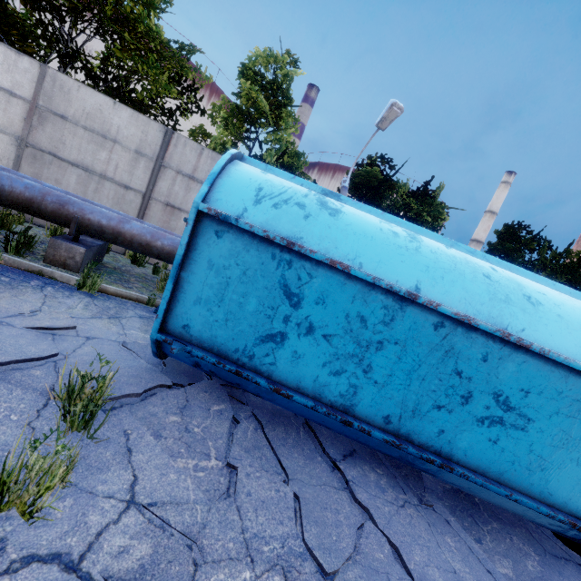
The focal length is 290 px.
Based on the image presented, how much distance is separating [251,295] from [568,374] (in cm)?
286

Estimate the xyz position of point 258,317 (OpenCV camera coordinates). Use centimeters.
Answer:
(-31, 26, 279)

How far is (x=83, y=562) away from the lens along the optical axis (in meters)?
1.52

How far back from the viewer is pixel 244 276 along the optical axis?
2740 millimetres

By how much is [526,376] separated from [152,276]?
24.8 feet

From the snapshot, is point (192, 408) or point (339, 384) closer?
point (339, 384)

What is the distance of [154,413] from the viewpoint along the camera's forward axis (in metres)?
2.75

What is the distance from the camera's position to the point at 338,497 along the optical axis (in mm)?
2650

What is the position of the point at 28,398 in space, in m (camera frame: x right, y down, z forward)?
(-2.05, 0.85, 2.27)

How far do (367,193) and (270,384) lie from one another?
12527 millimetres

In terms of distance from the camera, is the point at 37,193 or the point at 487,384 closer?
the point at 487,384

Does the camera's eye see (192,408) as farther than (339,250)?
Yes

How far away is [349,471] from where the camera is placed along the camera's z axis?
3012mm

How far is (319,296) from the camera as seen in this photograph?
2.68 metres

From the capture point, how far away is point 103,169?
766 cm

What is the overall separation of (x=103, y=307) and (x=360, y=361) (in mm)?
4056

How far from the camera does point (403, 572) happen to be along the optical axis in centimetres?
214

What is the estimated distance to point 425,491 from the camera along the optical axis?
11.0 ft

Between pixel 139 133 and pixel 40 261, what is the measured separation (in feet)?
14.3

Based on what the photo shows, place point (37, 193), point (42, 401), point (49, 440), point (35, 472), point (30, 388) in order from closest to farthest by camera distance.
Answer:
1. point (35, 472)
2. point (49, 440)
3. point (42, 401)
4. point (30, 388)
5. point (37, 193)

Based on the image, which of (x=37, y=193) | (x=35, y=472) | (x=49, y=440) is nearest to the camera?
(x=35, y=472)

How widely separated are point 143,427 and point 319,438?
1.87 metres

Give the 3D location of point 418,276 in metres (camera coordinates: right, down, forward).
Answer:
(1.17, -0.13, 2.64)
